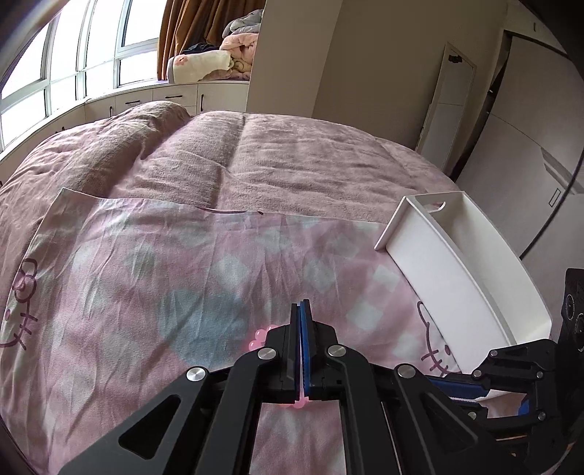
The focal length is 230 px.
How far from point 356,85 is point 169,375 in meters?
1.493

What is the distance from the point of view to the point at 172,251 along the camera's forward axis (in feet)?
0.711

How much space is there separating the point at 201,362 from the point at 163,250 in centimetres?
12.4

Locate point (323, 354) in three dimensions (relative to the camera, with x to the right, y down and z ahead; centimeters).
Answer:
(1.1, 3.9, 8.0)

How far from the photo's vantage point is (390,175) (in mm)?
496

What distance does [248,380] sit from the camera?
6.5 cm

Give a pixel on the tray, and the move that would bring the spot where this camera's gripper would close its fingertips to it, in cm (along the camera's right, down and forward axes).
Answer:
(431,256), offset (16.7, -3.0, 10.7)

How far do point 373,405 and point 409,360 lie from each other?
20.6 cm

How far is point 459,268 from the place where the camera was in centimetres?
19.7

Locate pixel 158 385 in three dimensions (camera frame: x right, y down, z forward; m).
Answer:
(-0.111, 0.109, 0.135)

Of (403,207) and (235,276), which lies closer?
(235,276)

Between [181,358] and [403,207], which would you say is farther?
[403,207]

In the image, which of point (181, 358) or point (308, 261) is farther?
point (308, 261)

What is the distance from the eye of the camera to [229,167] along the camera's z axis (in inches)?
15.40

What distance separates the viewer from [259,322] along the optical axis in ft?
0.662

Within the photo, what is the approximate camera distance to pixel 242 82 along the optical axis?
3.726 feet

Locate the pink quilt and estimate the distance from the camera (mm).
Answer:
(274,157), 441 mm

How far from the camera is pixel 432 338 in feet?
0.756

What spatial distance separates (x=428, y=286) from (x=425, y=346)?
0.078m
